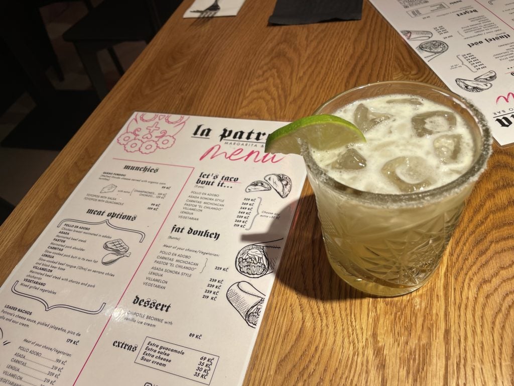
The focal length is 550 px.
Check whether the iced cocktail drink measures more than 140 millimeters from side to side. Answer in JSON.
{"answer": false}

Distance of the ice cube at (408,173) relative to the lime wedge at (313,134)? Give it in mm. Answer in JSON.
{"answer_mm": 50}

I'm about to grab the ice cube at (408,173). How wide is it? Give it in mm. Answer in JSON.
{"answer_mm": 25}

